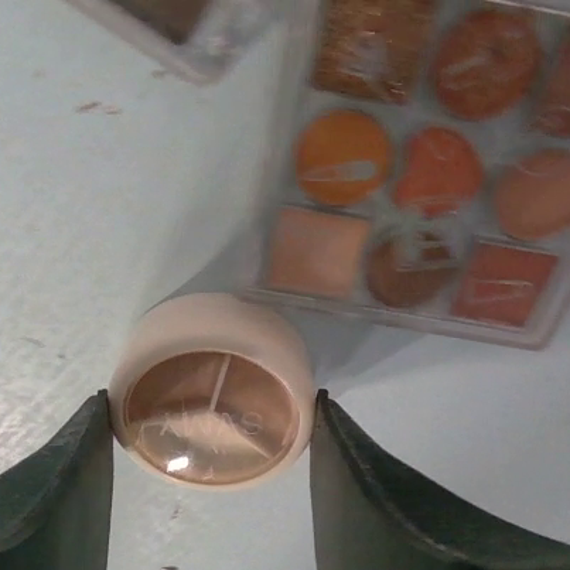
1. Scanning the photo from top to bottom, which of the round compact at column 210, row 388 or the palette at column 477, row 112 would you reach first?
the palette
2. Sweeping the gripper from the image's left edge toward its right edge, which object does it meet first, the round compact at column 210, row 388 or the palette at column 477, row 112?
the round compact
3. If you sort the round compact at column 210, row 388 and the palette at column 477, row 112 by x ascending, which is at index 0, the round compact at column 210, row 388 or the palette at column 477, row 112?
the round compact
